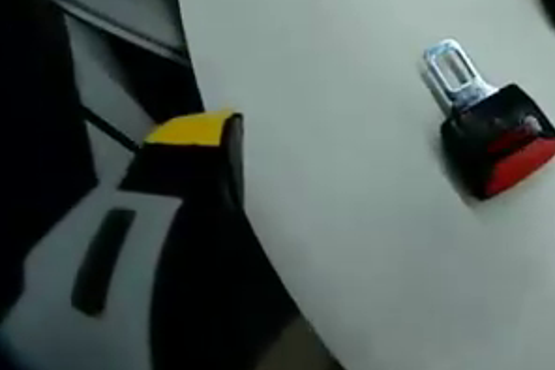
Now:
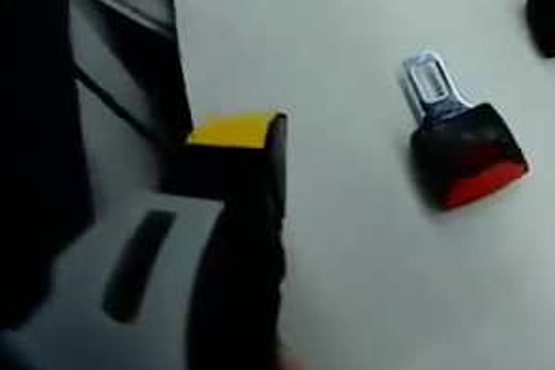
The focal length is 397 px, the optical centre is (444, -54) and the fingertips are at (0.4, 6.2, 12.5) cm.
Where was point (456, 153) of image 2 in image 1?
[488, 139]
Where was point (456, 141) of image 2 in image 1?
[487, 127]
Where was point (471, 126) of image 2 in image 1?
[500, 110]
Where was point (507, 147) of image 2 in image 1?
[539, 126]
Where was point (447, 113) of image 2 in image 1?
[473, 100]
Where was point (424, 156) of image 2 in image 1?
[456, 146]
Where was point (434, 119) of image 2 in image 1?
[461, 107]
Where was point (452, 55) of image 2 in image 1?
[470, 41]
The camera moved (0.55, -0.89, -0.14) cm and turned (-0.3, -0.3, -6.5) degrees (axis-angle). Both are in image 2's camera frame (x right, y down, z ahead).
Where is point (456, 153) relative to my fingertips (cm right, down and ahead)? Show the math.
Match in image 1: (488, 139)
Lens distortion: too large to triangulate
Estimated depth ≈ 17.2 cm
Right of the camera ≈ 0.6 cm
Down from the camera ≈ 9.9 cm
Offset = (right, down, depth) − fingertips = (0.6, 9.9, 17.2) − (0.4, 6.2, 12.5) = (0.2, 3.7, 4.7) cm
If I closed now, would that point be between the fingertips? no
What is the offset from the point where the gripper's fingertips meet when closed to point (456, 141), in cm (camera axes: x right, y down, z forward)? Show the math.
Match in image 1: (487, 127)
Lens distortion: too large to triangulate
Estimated depth ≈ 17.7 cm
Right of the camera ≈ 0.6 cm
Down from the camera ≈ 9.5 cm
Offset = (right, down, depth) − fingertips = (0.6, 9.5, 17.7) − (0.4, 6.2, 12.5) = (0.2, 3.3, 5.2) cm
If I closed now, would that point be between the fingertips? no
